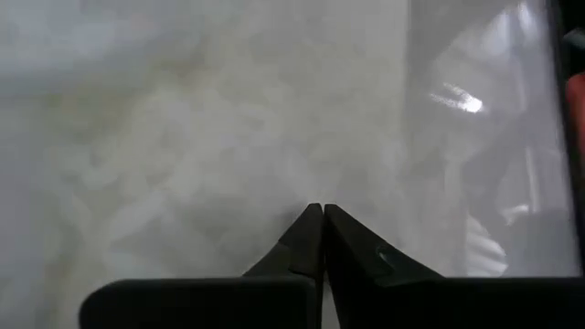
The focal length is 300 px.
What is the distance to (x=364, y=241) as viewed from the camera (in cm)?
7.5

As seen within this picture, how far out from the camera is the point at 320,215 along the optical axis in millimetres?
96

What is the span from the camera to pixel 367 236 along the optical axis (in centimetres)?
7.8

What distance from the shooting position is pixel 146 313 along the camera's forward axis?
0.118ft

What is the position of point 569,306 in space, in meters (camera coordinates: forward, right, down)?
(0.035, 0.033, 0.017)

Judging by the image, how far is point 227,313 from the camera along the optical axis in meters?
0.036

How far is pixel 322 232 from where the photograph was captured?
0.273 ft

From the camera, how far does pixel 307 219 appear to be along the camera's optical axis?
0.294 feet

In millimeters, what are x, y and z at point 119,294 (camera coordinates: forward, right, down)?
(35, -21, 15)

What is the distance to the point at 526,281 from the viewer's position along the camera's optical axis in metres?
0.035

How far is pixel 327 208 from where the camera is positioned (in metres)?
0.102
